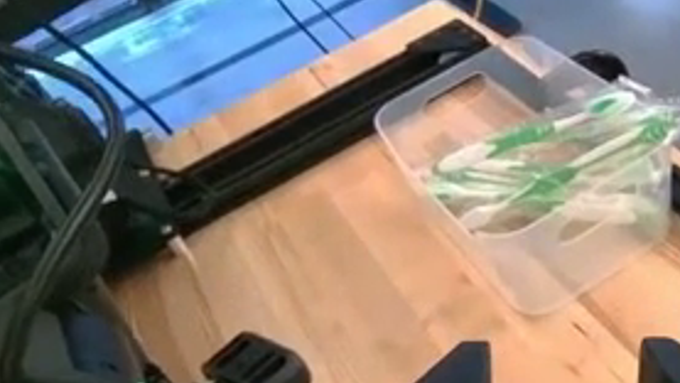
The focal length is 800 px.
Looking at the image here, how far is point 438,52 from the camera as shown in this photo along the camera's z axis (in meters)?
0.76

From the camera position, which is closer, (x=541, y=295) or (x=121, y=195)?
(x=541, y=295)

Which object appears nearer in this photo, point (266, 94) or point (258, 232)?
point (258, 232)

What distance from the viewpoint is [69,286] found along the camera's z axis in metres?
0.31

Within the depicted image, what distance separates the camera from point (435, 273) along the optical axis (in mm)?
558

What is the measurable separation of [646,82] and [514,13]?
0.69 m

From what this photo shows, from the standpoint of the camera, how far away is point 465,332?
504mm

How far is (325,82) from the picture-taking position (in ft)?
2.73

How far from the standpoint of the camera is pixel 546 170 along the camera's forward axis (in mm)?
513

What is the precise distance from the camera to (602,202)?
0.48m

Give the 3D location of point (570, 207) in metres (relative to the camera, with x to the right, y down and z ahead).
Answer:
(0.148, 0.010, 0.493)

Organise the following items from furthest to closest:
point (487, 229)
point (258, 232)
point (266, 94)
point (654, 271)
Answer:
point (266, 94) → point (258, 232) → point (487, 229) → point (654, 271)

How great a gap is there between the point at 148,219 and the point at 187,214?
0.105 feet

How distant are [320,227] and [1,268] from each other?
35.6 cm

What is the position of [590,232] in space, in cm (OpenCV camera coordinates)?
(15.8, 2.5, 48.1)

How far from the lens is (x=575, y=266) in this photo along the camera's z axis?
48.3 centimetres

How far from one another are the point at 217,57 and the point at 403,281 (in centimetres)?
273.5

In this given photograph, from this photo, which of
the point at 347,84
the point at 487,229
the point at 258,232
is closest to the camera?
the point at 487,229

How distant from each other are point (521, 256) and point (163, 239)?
0.34m

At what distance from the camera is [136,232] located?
0.70 m

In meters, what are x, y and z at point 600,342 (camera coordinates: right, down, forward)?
(0.156, 0.090, 0.453)

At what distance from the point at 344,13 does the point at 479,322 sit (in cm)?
269.6
